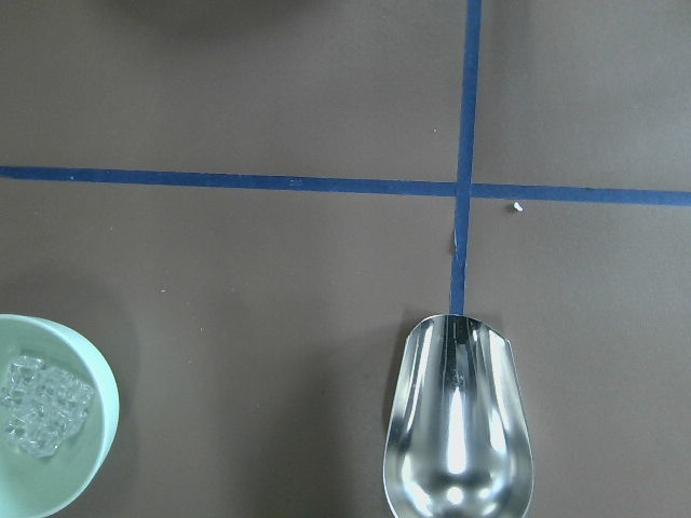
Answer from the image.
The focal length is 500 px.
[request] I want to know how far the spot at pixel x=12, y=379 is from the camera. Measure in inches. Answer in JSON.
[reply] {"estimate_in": 14.5}
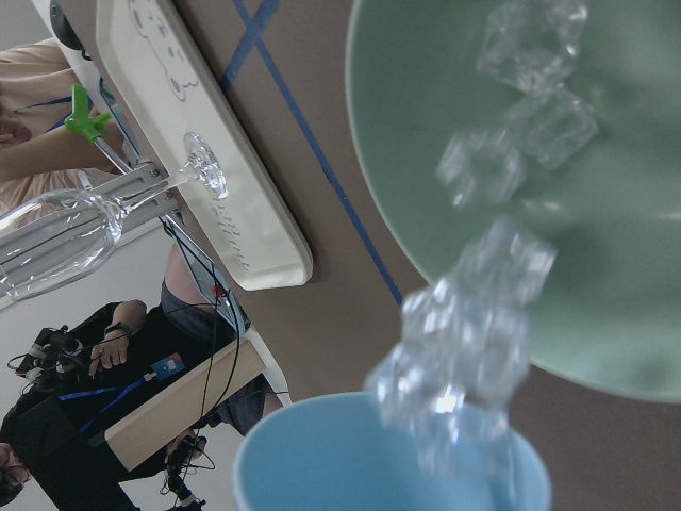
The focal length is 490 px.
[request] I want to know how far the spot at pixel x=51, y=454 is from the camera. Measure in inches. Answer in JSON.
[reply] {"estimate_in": 42.4}
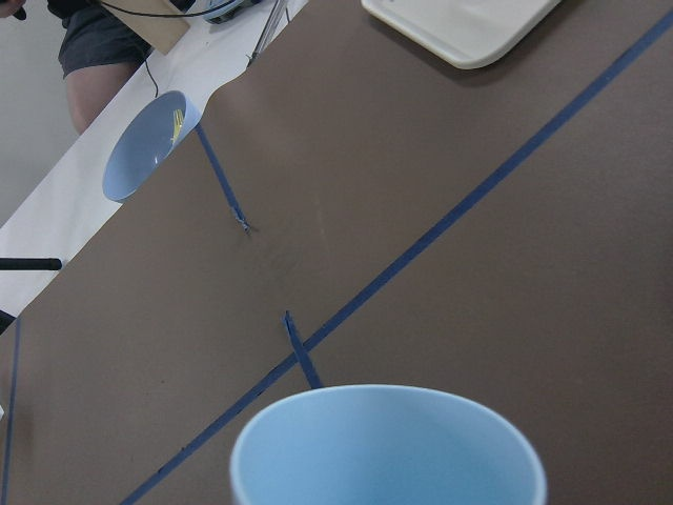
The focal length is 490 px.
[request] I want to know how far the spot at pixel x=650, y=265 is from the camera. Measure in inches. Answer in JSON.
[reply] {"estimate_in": 10.3}
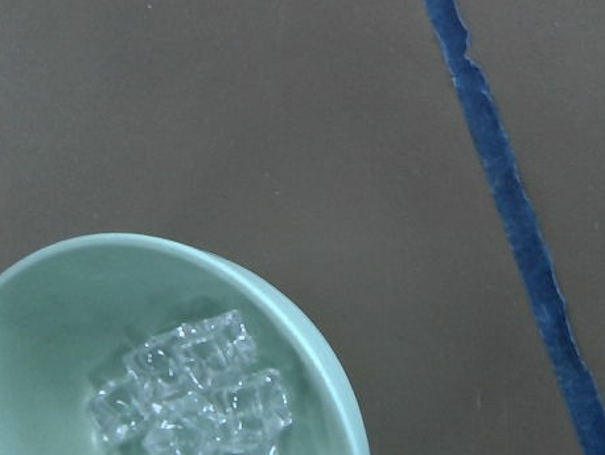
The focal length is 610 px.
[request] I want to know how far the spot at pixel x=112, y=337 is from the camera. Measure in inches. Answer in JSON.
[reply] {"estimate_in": 8.2}
